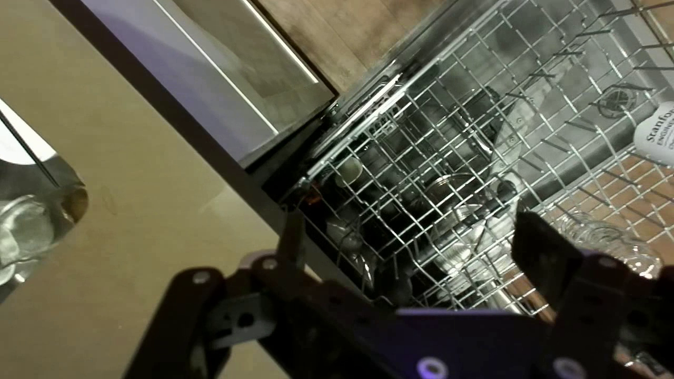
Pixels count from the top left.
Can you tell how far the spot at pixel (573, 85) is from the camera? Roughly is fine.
around 58 centimeters
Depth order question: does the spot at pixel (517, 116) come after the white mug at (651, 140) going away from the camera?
yes
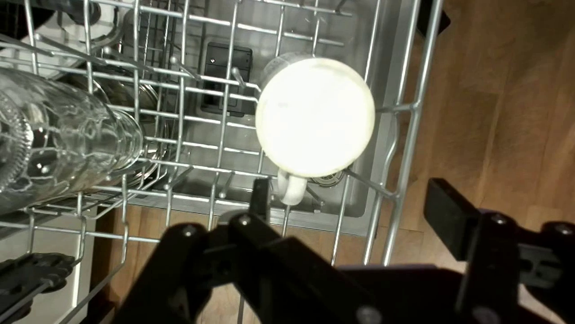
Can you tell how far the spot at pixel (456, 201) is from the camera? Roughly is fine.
around 14 centimeters
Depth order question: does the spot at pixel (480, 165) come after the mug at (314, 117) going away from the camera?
yes
